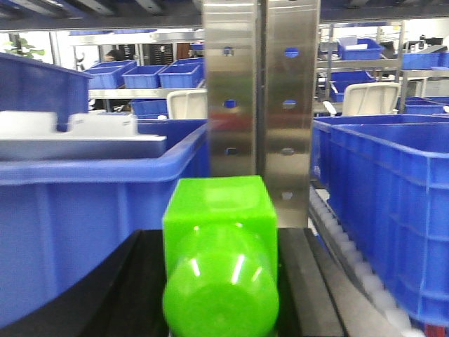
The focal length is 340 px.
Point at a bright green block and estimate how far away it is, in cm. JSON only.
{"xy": [219, 232], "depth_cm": 8.7}
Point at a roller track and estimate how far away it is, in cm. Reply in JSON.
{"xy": [351, 253], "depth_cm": 48.2}
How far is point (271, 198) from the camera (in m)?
0.35
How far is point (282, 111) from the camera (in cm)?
32.9
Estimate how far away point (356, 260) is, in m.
0.47
